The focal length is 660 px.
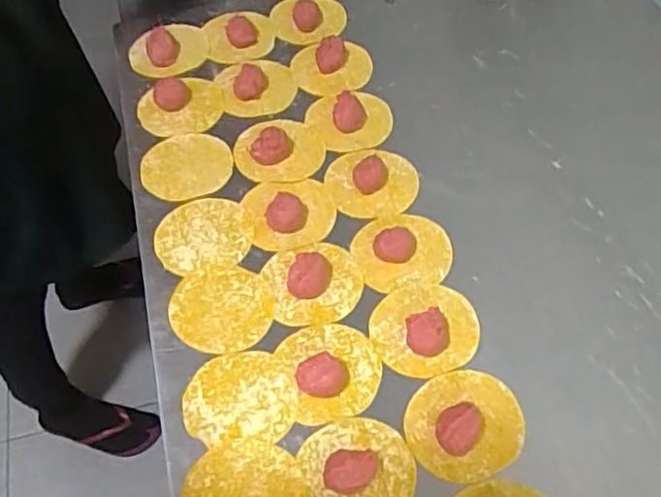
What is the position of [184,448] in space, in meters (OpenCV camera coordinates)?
(-0.107, 0.147, 0.482)

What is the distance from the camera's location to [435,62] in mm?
697

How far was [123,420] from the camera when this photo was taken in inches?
49.73

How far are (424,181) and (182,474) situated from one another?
327 mm

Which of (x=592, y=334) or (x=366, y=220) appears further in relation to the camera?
(x=366, y=220)

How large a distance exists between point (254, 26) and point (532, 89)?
0.305 metres

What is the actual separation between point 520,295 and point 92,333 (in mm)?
1172

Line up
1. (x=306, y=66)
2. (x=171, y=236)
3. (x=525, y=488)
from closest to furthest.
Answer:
1. (x=525, y=488)
2. (x=171, y=236)
3. (x=306, y=66)

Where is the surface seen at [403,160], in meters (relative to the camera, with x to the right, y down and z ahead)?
(0.069, -0.083, 0.621)

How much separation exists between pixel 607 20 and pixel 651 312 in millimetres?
358

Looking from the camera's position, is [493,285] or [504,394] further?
[493,285]

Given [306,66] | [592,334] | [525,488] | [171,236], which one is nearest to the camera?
[525,488]

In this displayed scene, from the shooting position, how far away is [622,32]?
71.3cm

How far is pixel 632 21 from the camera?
71.8cm

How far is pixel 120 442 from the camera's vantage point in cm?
125.6

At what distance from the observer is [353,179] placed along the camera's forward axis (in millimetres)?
608

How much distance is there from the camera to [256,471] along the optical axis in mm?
473

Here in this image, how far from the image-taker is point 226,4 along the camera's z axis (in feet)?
2.488

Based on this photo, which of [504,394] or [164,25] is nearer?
[504,394]

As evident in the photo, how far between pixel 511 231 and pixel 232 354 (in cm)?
26.7

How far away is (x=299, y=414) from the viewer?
1.625 feet

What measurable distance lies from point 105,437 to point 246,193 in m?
0.838

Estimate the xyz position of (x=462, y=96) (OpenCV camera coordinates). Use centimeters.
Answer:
(13.5, -15.5, 67.0)
